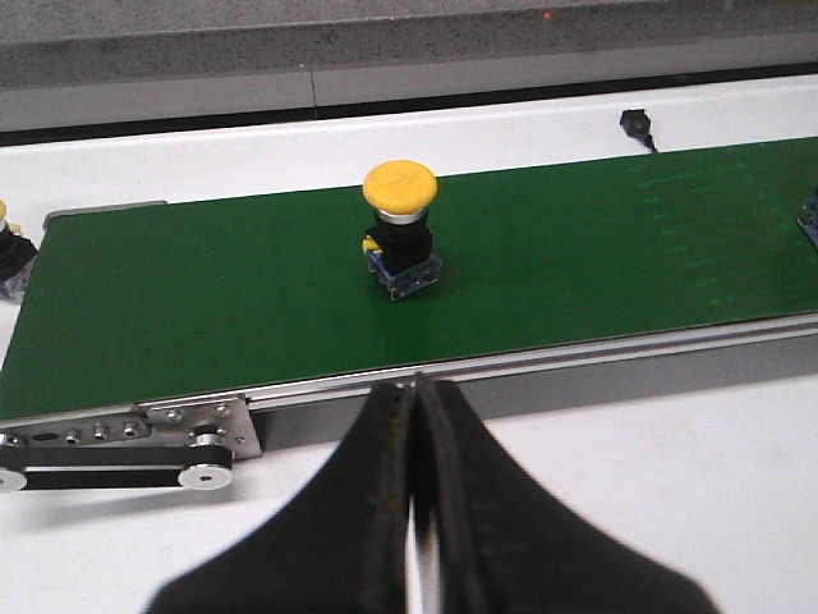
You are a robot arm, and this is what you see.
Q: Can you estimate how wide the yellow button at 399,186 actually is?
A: 0.036 meters
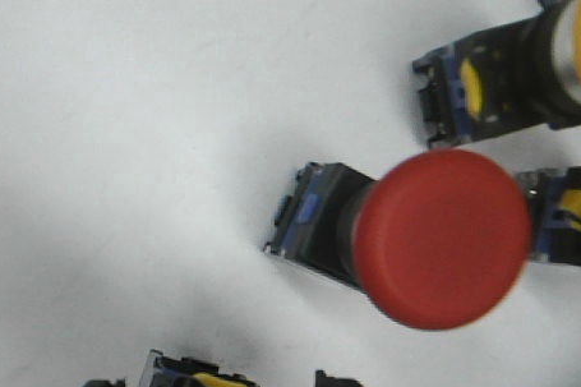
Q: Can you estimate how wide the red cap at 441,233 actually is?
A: 0.038 meters
